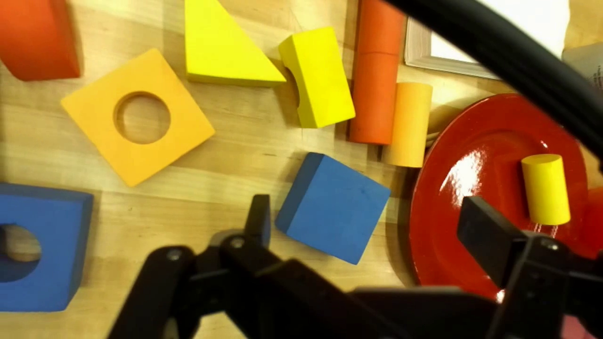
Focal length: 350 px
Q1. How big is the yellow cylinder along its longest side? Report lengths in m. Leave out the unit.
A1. 0.084

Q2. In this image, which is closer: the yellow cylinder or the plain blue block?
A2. plain blue block

